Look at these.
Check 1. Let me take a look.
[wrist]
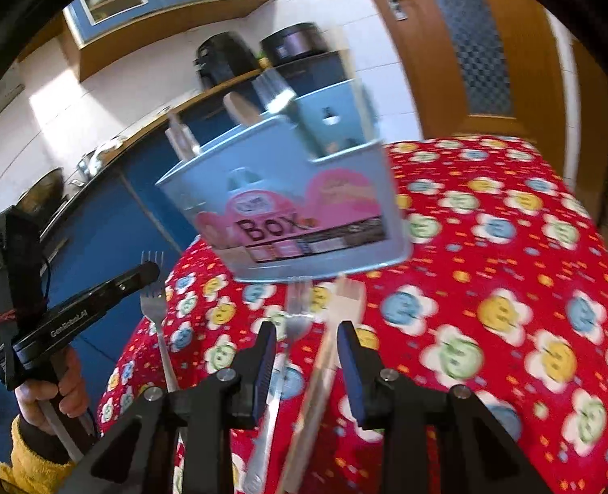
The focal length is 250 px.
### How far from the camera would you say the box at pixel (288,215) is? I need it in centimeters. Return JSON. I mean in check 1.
{"answer_cm": 18.1}

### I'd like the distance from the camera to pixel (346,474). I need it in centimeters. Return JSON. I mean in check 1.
{"answer_cm": 9.5}

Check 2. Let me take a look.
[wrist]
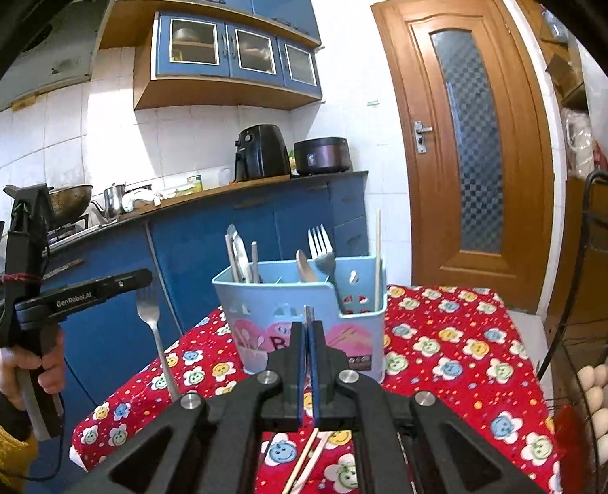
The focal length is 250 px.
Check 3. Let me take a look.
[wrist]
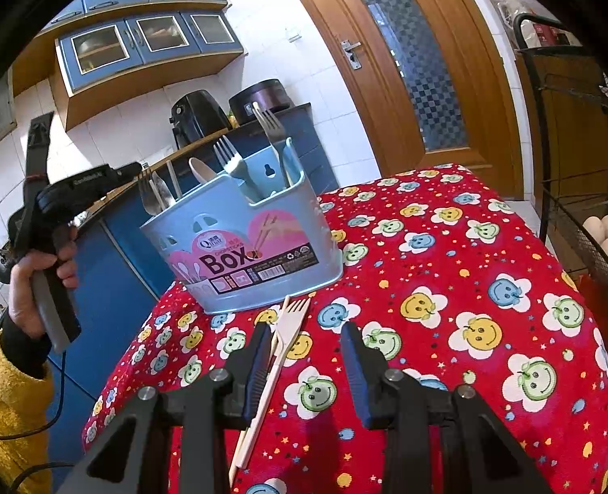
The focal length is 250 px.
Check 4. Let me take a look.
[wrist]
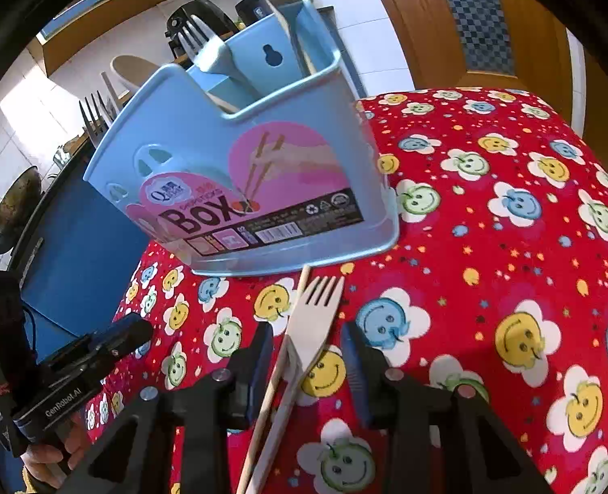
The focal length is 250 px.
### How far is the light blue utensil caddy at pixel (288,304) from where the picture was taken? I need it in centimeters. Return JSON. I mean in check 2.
{"answer_cm": 24.1}

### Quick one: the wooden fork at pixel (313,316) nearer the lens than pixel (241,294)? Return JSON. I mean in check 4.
{"answer": true}

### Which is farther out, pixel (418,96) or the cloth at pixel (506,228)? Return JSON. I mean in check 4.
{"answer": "pixel (418,96)"}

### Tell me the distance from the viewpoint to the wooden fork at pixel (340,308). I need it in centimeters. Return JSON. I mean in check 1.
{"answer_cm": 18.5}

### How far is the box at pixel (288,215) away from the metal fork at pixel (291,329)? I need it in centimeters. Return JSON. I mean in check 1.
{"answer_cm": 9.0}

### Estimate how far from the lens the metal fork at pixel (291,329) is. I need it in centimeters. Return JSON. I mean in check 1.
{"answer_cm": 19.4}

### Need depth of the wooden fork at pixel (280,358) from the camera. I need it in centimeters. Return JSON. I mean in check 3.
{"answer_cm": 18.9}

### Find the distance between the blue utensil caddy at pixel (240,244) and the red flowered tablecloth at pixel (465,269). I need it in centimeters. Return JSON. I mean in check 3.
{"answer_cm": 20.6}

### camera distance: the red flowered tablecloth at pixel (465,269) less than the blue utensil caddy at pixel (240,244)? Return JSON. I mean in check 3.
{"answer": true}

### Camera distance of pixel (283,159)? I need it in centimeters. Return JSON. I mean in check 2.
{"answer_cm": 117.9}

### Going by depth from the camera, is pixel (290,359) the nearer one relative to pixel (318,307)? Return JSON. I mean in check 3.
{"answer": true}

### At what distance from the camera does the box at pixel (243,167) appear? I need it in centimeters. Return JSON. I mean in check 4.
{"answer_cm": 10.6}

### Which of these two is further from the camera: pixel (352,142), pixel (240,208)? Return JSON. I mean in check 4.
{"answer": "pixel (240,208)"}

